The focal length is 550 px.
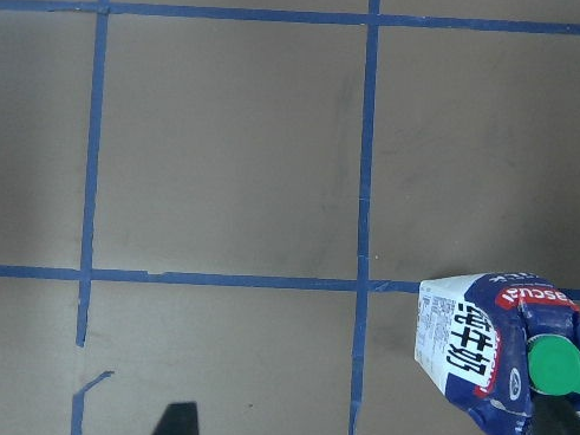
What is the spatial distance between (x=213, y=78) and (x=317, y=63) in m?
0.093

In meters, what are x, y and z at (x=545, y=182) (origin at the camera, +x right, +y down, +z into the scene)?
(0.226, -0.031, 0.474)

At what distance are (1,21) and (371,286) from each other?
0.403 meters

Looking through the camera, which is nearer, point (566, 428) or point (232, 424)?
point (566, 428)

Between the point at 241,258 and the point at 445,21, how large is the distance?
0.909 feet

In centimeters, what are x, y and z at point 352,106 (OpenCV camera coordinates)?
(5.5, -9.8, 48.3)

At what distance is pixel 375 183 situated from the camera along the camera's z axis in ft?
1.581

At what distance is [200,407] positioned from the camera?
1.600ft

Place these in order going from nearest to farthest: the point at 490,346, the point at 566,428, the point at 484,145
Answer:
1. the point at 566,428
2. the point at 490,346
3. the point at 484,145

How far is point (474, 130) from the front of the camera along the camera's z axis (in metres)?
0.478

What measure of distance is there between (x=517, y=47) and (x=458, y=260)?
19.6 centimetres

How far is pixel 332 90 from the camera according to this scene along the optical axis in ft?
1.589

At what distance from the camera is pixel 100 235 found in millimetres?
493

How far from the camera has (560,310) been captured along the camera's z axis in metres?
0.305

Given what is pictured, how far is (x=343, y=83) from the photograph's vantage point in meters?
0.484

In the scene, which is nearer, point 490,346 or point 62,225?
point 490,346

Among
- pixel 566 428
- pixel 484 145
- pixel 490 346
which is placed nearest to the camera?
pixel 566 428

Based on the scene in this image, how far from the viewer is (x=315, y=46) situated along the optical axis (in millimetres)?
486

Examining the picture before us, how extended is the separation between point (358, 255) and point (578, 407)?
0.227m

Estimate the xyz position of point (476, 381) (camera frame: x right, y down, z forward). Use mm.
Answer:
(112, 98, 324)

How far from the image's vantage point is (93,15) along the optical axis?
1.626 feet

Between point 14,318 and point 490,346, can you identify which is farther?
point 14,318

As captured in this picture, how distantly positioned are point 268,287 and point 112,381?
15.9 cm
